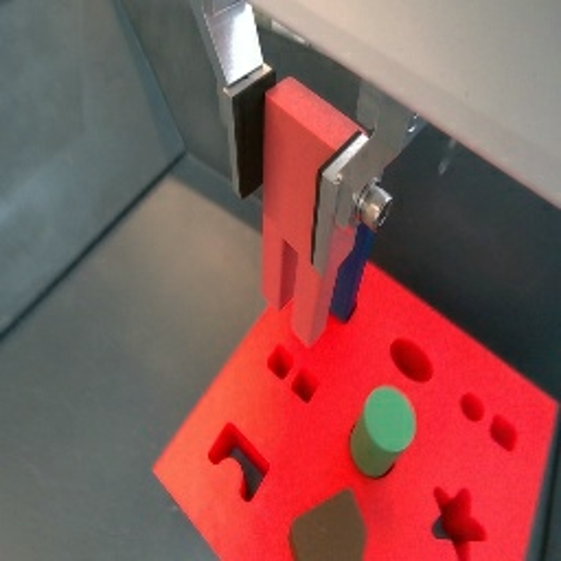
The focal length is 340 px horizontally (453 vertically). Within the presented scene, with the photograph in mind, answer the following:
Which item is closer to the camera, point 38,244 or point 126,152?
point 38,244

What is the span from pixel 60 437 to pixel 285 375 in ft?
0.69

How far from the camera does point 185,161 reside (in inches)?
18.78

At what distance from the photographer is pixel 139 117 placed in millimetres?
447

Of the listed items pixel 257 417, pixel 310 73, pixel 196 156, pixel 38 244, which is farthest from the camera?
pixel 196 156

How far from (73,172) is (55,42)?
11.6 centimetres

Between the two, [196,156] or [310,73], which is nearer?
[310,73]

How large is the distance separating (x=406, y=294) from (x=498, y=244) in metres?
0.09

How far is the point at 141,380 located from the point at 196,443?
4.14 inches

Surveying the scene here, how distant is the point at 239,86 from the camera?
4.96 inches

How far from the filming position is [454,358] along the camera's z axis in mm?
293

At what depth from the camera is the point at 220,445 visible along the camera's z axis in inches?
10.65

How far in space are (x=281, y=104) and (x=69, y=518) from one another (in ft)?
1.00

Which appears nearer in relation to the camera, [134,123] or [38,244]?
[38,244]

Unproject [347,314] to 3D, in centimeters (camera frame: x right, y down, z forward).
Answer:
(6.4, 2.2, 30.1)

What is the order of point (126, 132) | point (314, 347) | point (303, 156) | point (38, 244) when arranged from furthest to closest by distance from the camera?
point (126, 132) → point (38, 244) → point (314, 347) → point (303, 156)

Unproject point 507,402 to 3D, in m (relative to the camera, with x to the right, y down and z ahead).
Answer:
(0.191, 0.075, 0.277)

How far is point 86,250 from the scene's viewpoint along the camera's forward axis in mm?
404

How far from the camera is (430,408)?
0.27 metres

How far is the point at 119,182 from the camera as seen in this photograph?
42.7 centimetres

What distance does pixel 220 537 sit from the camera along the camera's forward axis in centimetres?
23.2

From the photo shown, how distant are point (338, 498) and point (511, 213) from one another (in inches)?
9.28

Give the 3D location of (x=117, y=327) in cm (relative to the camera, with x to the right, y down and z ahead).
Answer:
(-16.6, 3.7, 36.0)
